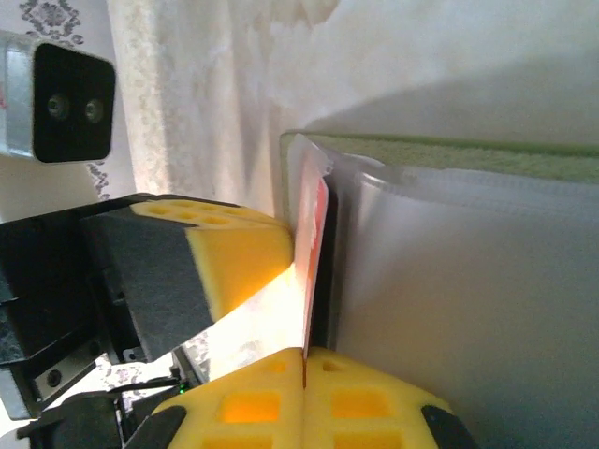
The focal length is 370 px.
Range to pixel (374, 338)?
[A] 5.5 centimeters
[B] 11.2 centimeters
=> B
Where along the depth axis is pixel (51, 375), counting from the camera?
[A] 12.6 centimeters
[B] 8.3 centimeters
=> A
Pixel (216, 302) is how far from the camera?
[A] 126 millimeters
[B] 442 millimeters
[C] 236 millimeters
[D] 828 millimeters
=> A
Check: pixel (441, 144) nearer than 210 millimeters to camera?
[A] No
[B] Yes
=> B
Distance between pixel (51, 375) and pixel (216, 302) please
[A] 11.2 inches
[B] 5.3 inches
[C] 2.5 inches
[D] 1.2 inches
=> C
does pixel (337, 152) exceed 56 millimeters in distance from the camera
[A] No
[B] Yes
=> B
